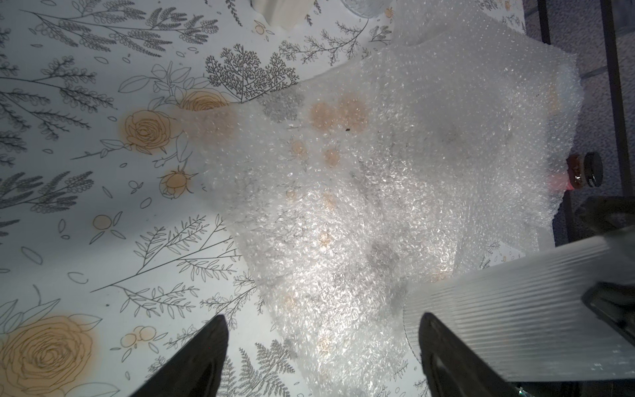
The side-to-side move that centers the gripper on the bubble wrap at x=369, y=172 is 5.6 centimetres to the right.
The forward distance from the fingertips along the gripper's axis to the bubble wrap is 17.6 centimetres.
